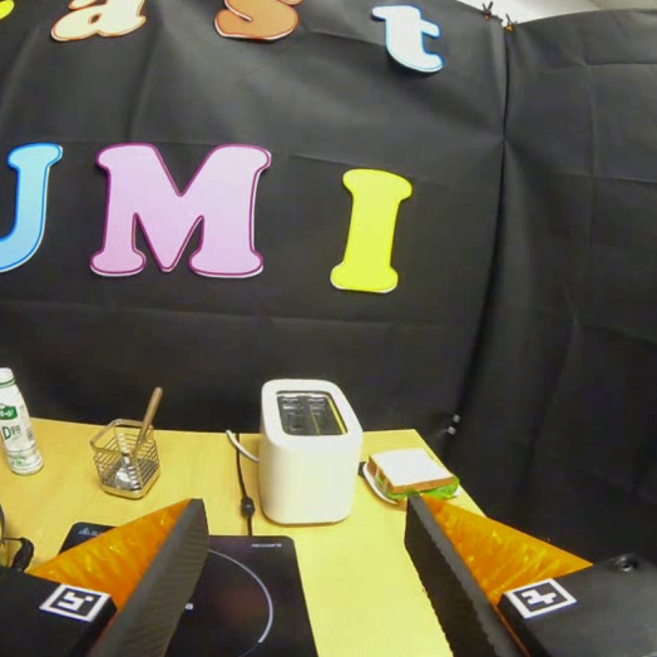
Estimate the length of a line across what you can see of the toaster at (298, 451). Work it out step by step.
Physical span ≈ 12.5 cm
Edges: (260, 450), (360, 454)
Apparent span = √((360 - 260)² + (454 - 450)²) = 100 px
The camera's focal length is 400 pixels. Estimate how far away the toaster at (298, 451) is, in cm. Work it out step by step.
Depth = focal length × physical span / apparent span = 400 × 12.5 / 100 = 50.0 cm
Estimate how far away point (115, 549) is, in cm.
9.8
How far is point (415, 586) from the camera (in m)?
0.379
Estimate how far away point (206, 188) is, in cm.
78.6
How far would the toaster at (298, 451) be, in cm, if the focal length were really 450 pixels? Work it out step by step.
Depth = focal length × physical span / apparent span = 450 × 12.5 / 100 = 56.2 cm
